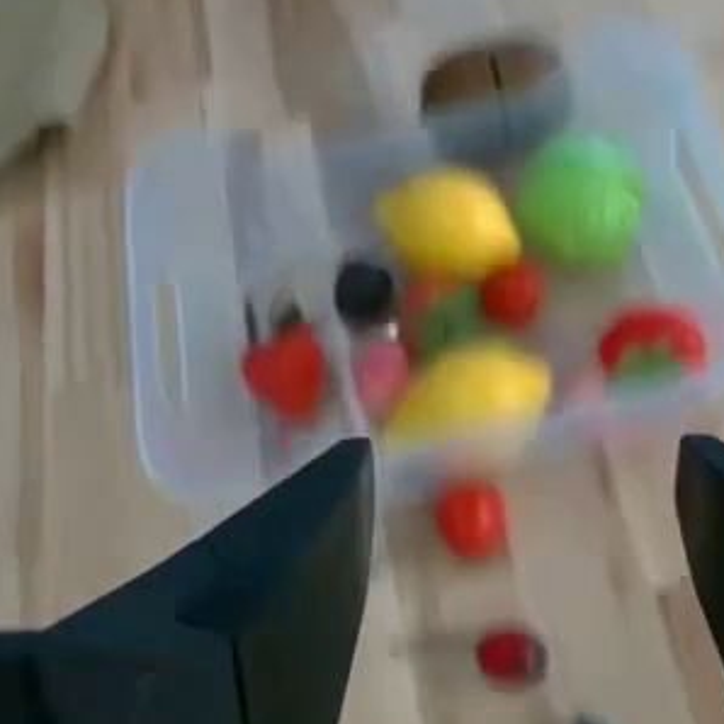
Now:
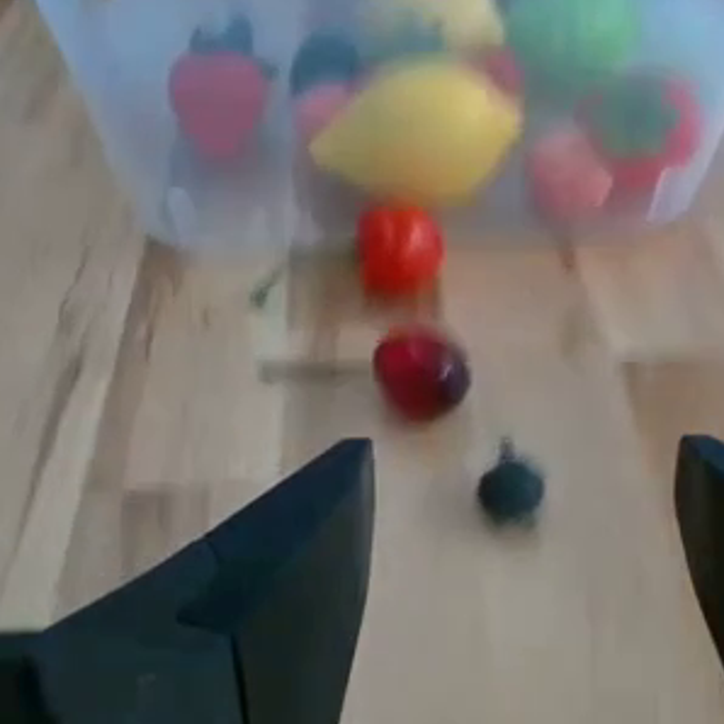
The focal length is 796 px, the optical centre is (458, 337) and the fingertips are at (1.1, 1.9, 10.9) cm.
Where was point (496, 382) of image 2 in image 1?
[565, 635]
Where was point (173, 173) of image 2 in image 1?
[264, 457]
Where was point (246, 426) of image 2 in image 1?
[393, 707]
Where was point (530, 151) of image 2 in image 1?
[560, 395]
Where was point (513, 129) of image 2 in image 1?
[544, 391]
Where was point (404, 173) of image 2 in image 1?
[464, 461]
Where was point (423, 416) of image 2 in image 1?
[518, 682]
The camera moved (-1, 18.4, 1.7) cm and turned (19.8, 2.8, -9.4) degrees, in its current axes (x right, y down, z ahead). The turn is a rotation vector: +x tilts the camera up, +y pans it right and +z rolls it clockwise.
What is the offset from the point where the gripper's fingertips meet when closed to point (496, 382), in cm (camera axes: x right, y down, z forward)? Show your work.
Match in image 1: (565, 635)
Lens distortion: small
With the camera's turn undone = (565, 635) rotated by (-19.8, -2.8, 9.4) degrees = (458, 1024)
Shift in y = 1024 - 382 = 642 px
Pixels from centre = 1024 - 337 = 687 px
Depth = (focal length * move down - pixels from centre * move ahead) / shift = (796 * 18.4 - 687 * 1.7) / 642 = (14646.4 - 1167.9) / 642 = 13478.5 / 642 = 21.0 cm
Right of the camera = (x - centre x) * depth / focal length = (496 - 458) * 21.0 / 796 = 1.0 cm
Down from the camera = (y - centre y) * depth / focal length = (382 - 337) * 21.0 / 796 = 1.2 cm
From the fingertips = (right, down, depth) - fingertips = (1.0, 1.2, 21.0) - (1.1, 1.9, 10.9) = (-0.1, -0.7, 10.1) cm
Between the fingers? no
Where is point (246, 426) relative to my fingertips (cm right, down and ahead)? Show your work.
Match in image 1: (393, 707)
Lens distortion: small
With the camera's turn undone = (393, 707) rotated by (-19.8, -2.8, 9.4) degrees = (227, 1103)
Shift in y = 1103 - 426 = 677 px
Pixels from centre = 1103 - 337 = 766 px
Depth = (focal length * move down - pixels from centre * move ahead) / shift = (796 * 18.4 - 766 * 1.7) / 677 = (14646.4 - 1302.2) / 677 = 13344.2 / 677 = 19.7 cm
Right of the camera = (x - centre x) * depth / focal length = (246 - 458) * 19.7 / 796 = -5.2 cm
Down from the camera = (y - centre y) * depth / focal length = (426 - 337) * 19.7 / 796 = 2.2 cm
From the fingertips = (right, down, depth) - fingertips = (-5.2, 2.2, 19.7) - (1.1, 1.9, 10.9) = (-6.3, 0.3, 8.8) cm
Between the fingers? no
